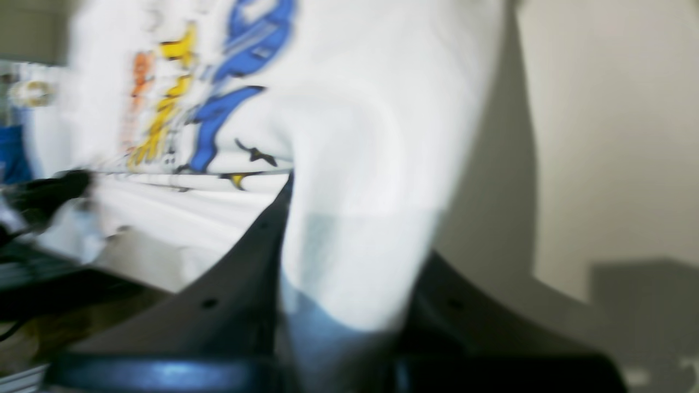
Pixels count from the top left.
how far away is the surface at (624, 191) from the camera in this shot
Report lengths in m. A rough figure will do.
Approximately 0.11 metres.
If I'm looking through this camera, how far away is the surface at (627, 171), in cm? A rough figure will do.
Approximately 11 centimetres.
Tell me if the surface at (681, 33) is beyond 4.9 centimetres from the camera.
Yes.
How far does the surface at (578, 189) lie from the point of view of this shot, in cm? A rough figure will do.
Approximately 12 centimetres.
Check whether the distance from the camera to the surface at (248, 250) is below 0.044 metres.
No.
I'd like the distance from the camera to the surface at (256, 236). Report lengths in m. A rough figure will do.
Approximately 0.09 metres.
